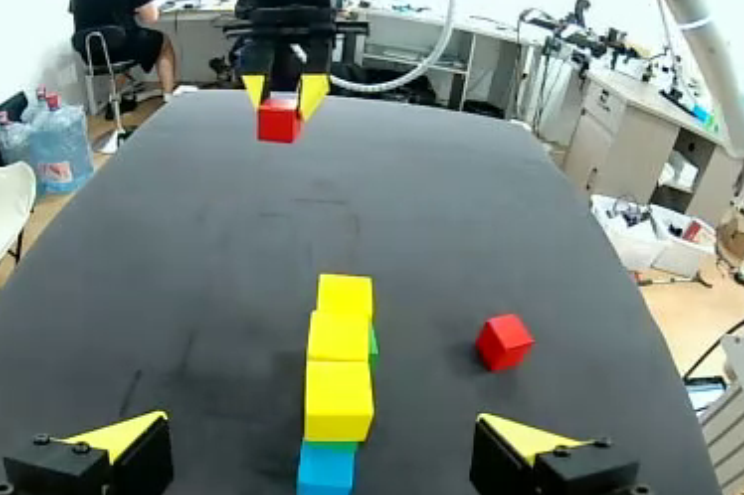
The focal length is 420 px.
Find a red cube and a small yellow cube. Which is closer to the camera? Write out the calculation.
Red cube: pixel (506, 342), depth ≈ 28.8 cm
Small yellow cube: pixel (337, 336), depth ≈ 21.2 cm
Depths: 21.2 < 28.8
Closer to the camera: small yellow cube
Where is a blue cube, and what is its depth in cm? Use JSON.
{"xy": [325, 478], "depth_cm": 20.9}
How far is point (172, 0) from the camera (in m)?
2.218
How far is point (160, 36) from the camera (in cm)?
204.4
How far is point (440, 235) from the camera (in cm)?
43.3
